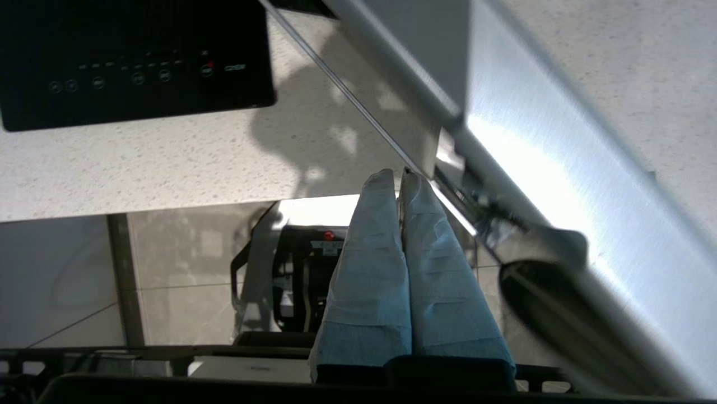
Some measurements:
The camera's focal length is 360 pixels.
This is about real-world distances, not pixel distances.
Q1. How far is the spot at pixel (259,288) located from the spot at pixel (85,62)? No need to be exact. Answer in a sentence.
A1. I'd say 78 centimetres.

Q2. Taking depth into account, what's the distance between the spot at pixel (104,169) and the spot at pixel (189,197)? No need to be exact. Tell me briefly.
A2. 10 centimetres or so.

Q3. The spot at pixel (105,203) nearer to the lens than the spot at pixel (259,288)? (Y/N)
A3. Y

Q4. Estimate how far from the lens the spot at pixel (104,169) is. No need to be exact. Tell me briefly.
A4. Roughly 38 centimetres.

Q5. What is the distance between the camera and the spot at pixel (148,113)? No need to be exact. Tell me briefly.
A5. About 37 centimetres from the camera.

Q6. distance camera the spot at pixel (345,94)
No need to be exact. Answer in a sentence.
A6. The camera is 36 centimetres from the spot at pixel (345,94).

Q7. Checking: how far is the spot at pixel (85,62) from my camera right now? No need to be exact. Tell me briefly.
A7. 37 centimetres from the camera.

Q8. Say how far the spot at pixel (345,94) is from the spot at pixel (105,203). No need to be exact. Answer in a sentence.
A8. I get 28 centimetres.

